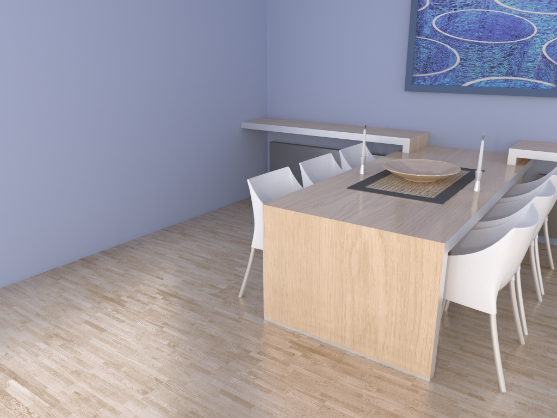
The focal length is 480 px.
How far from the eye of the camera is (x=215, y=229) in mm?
4360

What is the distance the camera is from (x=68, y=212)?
359cm

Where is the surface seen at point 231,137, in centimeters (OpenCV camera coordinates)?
(-48, -73, 495)

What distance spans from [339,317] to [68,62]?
255cm

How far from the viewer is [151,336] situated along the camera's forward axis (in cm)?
271

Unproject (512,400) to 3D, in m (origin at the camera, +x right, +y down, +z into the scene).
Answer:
(1.07, 0.87, 2.20)

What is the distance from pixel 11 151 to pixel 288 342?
2190mm

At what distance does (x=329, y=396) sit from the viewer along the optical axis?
2.23 meters

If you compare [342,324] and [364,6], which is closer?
[342,324]

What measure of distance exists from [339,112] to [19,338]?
343 centimetres

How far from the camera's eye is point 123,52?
12.3ft

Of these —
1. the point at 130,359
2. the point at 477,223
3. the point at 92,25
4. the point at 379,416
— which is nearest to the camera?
the point at 379,416

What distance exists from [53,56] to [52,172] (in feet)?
2.60

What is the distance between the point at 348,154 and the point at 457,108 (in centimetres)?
106

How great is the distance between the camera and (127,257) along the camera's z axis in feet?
12.3

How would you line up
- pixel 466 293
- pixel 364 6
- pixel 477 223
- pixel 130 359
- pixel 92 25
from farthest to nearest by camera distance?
pixel 364 6, pixel 92 25, pixel 477 223, pixel 130 359, pixel 466 293

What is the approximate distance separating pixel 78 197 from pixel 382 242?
243cm

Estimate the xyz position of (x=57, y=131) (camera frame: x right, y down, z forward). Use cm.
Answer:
(-156, -54, 341)

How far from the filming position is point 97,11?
138 inches

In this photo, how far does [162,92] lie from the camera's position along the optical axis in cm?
412

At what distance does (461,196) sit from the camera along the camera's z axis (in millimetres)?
2806

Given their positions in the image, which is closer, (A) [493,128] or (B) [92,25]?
(B) [92,25]

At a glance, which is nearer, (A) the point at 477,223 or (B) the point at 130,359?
(B) the point at 130,359
